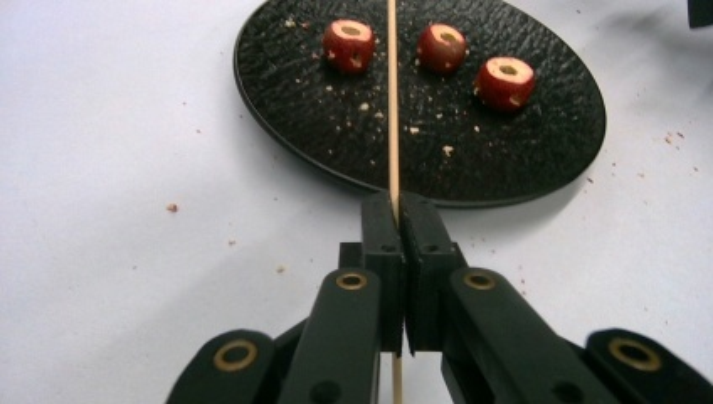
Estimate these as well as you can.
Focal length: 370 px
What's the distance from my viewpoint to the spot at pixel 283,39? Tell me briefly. 21.3 centimetres.
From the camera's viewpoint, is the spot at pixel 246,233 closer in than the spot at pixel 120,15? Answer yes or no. yes
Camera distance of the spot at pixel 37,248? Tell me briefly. Somewhere near 14.2 centimetres.
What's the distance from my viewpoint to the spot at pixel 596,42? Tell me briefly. Maybe 28.9 centimetres.
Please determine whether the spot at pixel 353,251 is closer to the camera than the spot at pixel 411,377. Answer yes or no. yes
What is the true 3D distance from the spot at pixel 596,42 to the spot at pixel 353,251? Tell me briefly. Estimated: 30.9 centimetres.
